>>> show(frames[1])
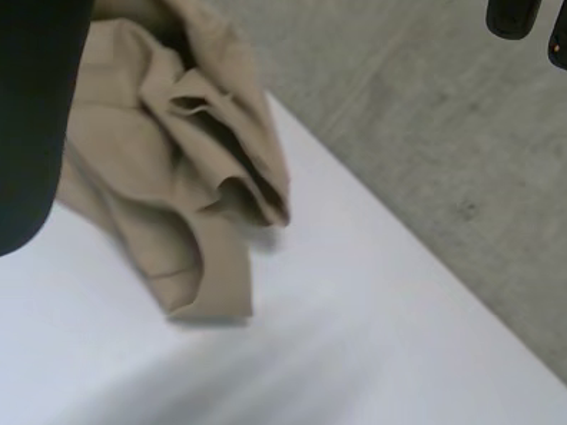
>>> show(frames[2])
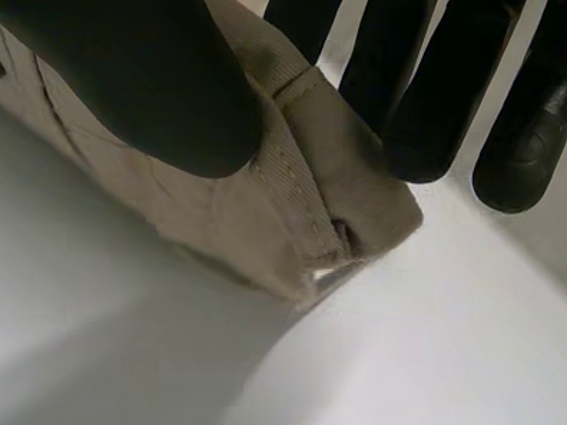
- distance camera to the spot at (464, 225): 62.7 cm
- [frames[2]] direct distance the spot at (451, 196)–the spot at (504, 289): 14.0 cm
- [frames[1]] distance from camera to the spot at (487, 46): 62.4 cm
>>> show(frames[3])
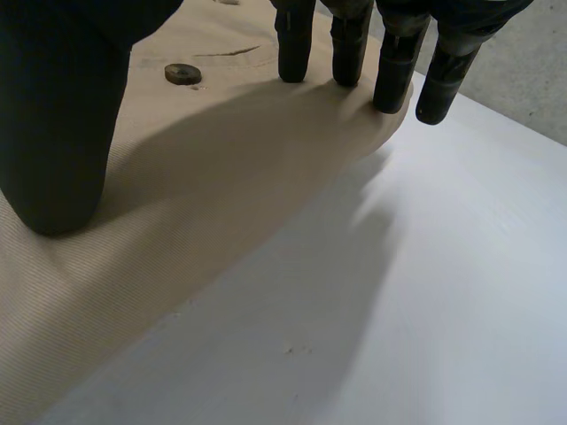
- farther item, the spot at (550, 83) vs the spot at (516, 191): the spot at (550, 83)
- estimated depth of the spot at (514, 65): 49.8 cm
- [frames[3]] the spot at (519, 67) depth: 49.5 cm
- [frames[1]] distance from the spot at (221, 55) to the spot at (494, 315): 44.1 cm
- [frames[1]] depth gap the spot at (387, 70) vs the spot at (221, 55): 19.5 cm
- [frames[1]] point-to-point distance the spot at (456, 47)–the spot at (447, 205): 18.9 cm
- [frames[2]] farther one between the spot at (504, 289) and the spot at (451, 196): the spot at (451, 196)
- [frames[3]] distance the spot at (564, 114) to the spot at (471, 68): 14.3 cm
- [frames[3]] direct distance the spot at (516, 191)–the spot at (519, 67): 24.1 cm
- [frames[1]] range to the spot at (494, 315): 66.8 cm
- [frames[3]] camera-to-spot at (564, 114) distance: 49.3 cm
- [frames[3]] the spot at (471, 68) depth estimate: 52.4 cm
